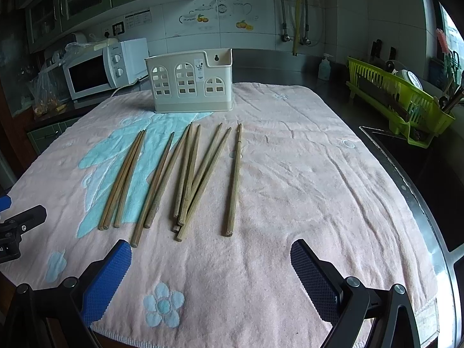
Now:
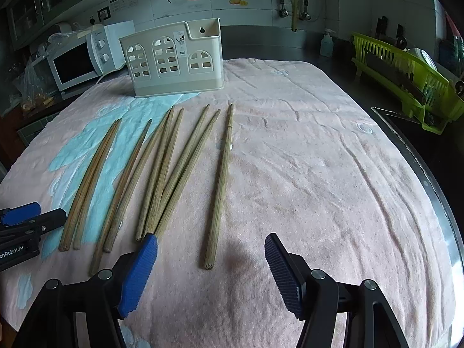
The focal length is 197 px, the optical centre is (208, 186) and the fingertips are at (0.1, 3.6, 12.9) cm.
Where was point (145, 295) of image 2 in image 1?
[180, 257]
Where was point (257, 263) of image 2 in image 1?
[263, 232]
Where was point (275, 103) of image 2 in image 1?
[275, 123]
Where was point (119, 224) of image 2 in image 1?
[156, 207]
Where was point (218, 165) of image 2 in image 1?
[232, 169]
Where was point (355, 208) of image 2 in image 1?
[334, 200]
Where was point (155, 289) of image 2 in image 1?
[188, 252]
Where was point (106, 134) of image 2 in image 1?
[134, 142]
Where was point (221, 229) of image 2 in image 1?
[236, 211]
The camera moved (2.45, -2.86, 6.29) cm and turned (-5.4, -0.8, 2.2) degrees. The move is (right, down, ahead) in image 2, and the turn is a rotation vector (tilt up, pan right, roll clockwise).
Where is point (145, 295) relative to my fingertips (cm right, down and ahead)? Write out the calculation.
Same point in image 1: (180, 257)
Lens distortion: too large to triangulate
Depth ≈ 12.4 cm
Right of the camera ≈ -4.7 cm
Down from the camera ≈ 8.1 cm
Offset = (right, down, depth) − fingertips = (-4.7, 8.1, 12.4) − (0.1, 3.6, 12.9) = (-4.8, 4.5, -0.5) cm
Between the fingers? no
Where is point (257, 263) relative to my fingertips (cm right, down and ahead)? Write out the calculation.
Same point in image 1: (263, 232)
Lens distortion: small
Without the rotation = (263, 232) rotated by (5.4, 0.8, -2.2) degrees = (266, 211)
Shift in y = 211 − 263 = -52 px
Pixels from centre = 211 − 186 = 25 px
Depth = (focal length × move down − pixels from centre × move ahead) ÷ shift = (197 × (-2.86) − 25 × 6.29) ÷ (-52) = (-563.42 − 157.25) ÷ (-52) = -720.67 ÷ (-52) = 13.9 cm
Right of the camera ≈ 3.7 cm
Down from the camera ≈ 5.9 cm
Offset = (right, down, depth) − fingertips = (3.7, 5.9, 13.9) − (0.1, 3.6, 12.9) = (3.6, 2.3, 1.0) cm
Between the fingers? no
